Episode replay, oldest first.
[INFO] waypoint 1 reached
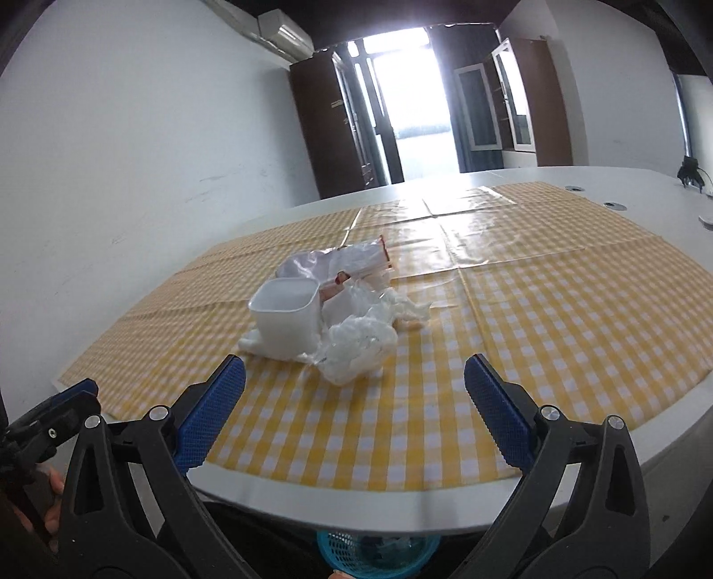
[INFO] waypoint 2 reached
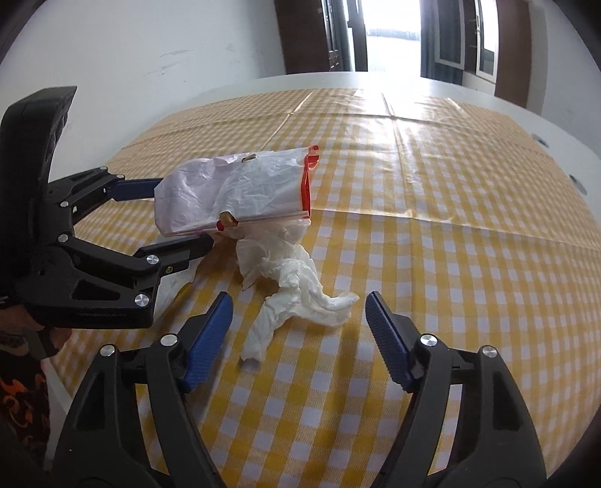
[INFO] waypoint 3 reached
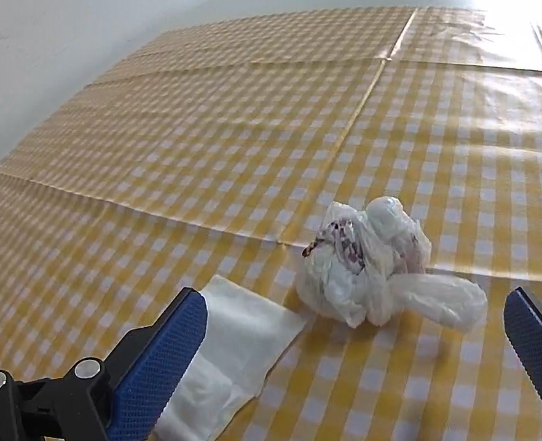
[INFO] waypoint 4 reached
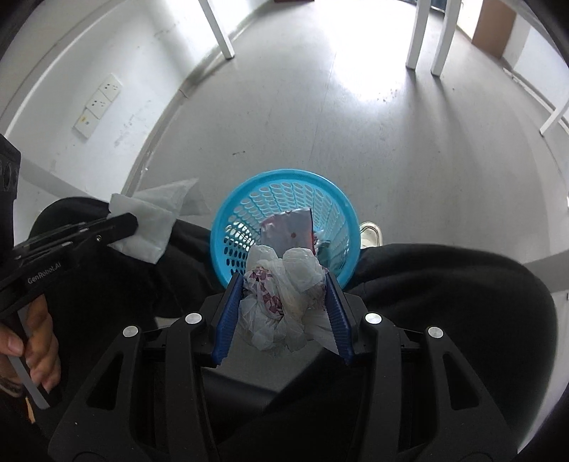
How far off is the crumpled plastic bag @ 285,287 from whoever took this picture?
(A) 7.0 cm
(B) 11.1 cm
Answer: B
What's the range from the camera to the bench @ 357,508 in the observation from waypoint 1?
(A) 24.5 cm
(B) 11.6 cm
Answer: B
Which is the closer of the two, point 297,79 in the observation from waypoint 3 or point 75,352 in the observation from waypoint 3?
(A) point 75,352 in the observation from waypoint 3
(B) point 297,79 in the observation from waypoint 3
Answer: A
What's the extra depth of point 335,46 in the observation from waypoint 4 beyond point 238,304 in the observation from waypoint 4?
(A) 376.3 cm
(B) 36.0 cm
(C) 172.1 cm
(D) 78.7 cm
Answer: D
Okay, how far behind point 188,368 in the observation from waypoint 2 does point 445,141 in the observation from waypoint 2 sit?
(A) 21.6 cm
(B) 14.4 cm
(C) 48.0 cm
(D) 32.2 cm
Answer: A
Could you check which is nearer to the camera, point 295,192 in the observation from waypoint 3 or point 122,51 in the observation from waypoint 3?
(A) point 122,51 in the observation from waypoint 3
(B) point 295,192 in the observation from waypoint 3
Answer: B
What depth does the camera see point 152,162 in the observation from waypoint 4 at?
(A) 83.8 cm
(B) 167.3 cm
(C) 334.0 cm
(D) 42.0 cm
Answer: A
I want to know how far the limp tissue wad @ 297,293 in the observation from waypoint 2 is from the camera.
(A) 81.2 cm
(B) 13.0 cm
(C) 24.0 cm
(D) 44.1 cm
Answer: B
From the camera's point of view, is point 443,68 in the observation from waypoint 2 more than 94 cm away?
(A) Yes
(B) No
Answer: A
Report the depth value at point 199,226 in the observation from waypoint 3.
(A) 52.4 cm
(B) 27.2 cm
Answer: B
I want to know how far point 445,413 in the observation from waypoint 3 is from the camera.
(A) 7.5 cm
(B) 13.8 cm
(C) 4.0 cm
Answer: B
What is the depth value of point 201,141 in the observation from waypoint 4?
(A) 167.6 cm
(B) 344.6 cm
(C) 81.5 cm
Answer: C
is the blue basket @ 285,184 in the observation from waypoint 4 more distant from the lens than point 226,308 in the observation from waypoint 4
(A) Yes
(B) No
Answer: A
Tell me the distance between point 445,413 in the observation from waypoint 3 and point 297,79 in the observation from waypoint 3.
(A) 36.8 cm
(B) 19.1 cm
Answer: A
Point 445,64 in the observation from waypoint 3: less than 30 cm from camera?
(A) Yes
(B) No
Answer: B
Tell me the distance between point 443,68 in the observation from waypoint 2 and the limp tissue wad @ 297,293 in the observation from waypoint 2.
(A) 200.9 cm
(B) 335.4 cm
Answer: B
